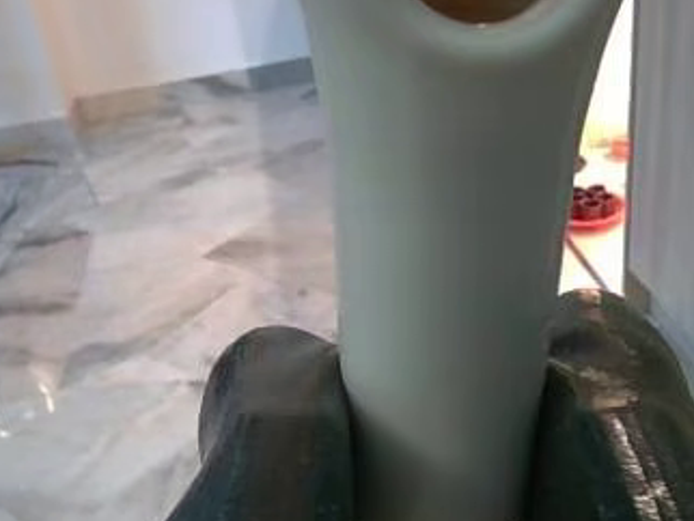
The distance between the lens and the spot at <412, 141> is 7cm.
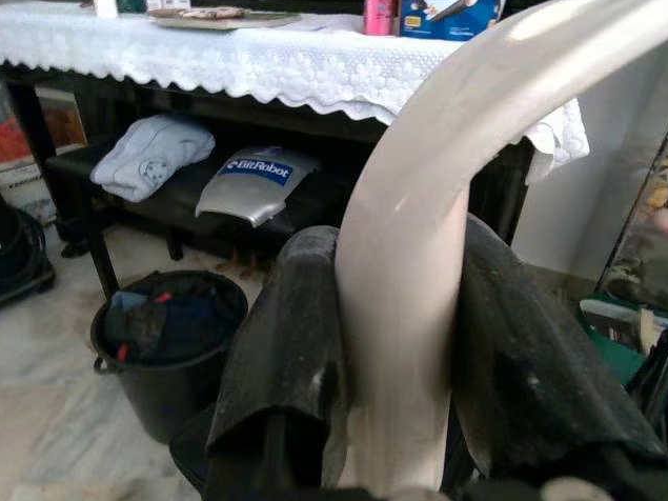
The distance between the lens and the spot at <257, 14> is 84cm.
